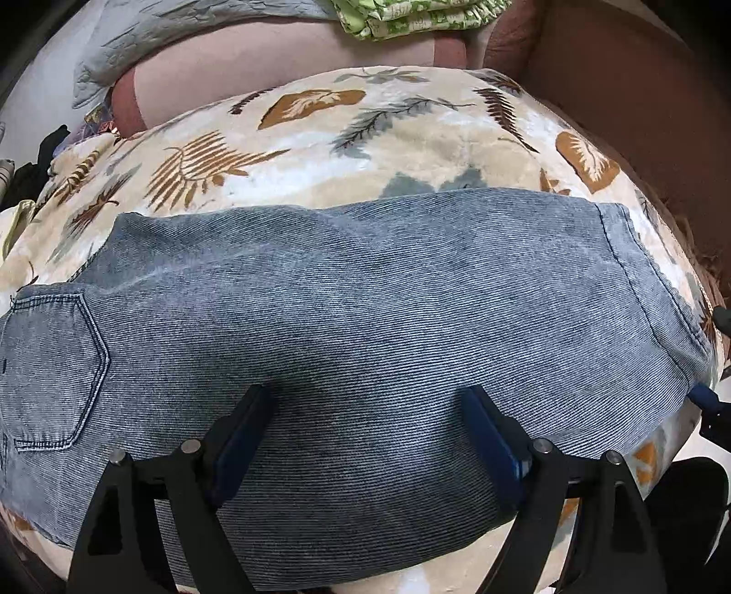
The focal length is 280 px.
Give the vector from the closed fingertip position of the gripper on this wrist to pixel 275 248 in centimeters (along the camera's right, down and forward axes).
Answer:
(-4.7, -6.9, 1.0)

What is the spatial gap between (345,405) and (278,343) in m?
0.038

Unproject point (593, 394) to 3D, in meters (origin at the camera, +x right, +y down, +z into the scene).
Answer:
(0.112, 0.039, 0.099)

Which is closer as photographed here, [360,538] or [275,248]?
[360,538]

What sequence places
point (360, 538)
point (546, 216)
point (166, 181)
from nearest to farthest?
1. point (360, 538)
2. point (546, 216)
3. point (166, 181)

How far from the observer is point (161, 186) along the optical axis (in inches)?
8.07

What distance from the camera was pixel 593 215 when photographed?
6.05 inches

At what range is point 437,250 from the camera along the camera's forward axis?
14.0cm

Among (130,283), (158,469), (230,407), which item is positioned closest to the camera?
(158,469)

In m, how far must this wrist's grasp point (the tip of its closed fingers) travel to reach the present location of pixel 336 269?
0.058

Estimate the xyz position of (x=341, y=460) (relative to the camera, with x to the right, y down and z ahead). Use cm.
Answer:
(-0.9, 5.4, 9.4)

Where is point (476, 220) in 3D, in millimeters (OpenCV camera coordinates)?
(66, -55, 149)

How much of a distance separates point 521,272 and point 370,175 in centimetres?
13.0

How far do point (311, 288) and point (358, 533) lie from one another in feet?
0.345

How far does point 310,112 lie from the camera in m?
0.262

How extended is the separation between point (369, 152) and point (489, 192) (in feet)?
0.358

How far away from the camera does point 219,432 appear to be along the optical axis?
7.4 cm

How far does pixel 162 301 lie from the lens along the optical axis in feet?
0.393

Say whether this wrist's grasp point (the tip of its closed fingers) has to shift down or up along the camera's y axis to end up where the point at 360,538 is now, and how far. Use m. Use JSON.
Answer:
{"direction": "down", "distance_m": 0.043}

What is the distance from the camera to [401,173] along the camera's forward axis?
0.640ft

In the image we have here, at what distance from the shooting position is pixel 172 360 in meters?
0.106

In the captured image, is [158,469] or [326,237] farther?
[326,237]

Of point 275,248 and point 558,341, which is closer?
point 558,341

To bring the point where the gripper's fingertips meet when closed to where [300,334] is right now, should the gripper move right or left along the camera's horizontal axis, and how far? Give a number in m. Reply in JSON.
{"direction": "left", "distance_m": 0.027}

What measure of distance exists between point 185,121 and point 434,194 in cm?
41.9

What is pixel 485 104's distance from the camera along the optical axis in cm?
29.4

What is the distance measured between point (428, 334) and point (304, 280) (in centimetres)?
6.2
